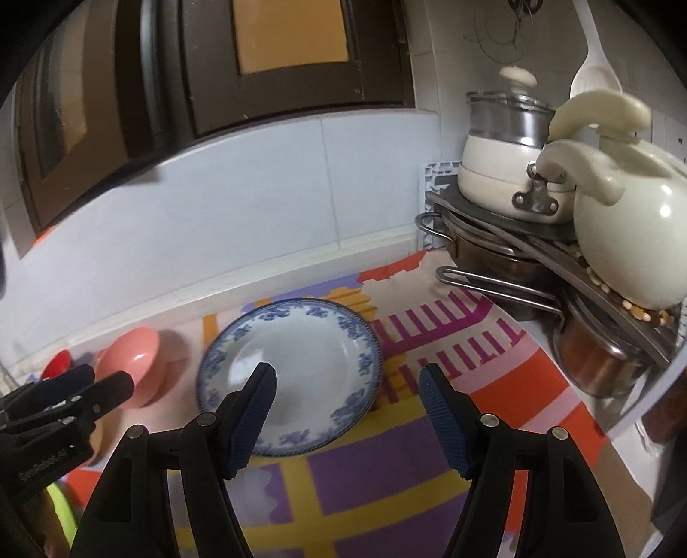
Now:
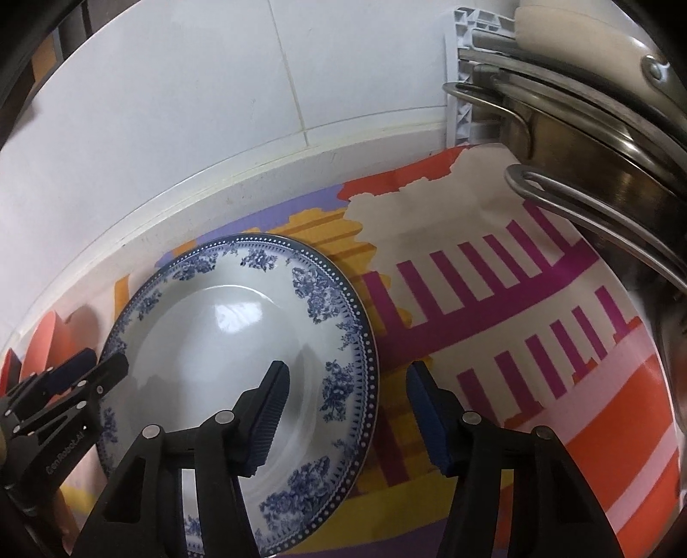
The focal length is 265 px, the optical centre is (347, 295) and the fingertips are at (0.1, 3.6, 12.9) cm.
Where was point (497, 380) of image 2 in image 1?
[437, 362]
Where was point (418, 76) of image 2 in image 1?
[404, 207]
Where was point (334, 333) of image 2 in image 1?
[361, 342]
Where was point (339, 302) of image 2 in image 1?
[363, 330]
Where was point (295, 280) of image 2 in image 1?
[340, 321]
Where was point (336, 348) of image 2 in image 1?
[363, 348]
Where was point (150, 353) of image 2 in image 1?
[246, 359]
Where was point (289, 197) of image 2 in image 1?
[329, 279]
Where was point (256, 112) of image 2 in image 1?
[314, 227]
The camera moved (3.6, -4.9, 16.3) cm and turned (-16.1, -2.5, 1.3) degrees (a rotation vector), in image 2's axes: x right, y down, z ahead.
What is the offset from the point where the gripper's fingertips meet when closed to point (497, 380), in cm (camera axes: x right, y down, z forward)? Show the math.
Match in image 1: (437, 362)
Lens distortion: large, but it mostly cancels out here
Without the rotation = (437, 362) rotated by (16.1, 2.5, -1.3) degrees = (448, 284)
Disparity in y = 284 − 380 = -96 px
Pixels from centre = 284 − 295 = -11 px
Depth = (focal length × move down − pixels from centre × move ahead) / disparity = (265 × (-4.9) − (-11) × 16.3) / (-96) = (-1298.5 − (-179.3)) / (-96) = -1119.2 / (-96) = 11.7 cm
Right of the camera ≈ 7.8 cm
Down from the camera ≈ 4.5 cm
Offset = (right, down, depth) − fingertips = (7.8, 4.5, 11.7) − (0.1, 3.6, 12.9) = (7.7, 0.9, -1.2) cm
Between the fingers? no
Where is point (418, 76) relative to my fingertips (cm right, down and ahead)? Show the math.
Match in image 1: (404, 207)
Lens distortion: too large to triangulate
Depth ≈ 16.4 cm
Right of the camera ≈ 6.2 cm
Down from the camera ≈ -18.9 cm
Offset = (right, down, depth) − fingertips = (6.2, -18.9, 16.4) − (0.1, 3.6, 12.9) = (6.1, -22.5, 3.5) cm
Between the fingers? no
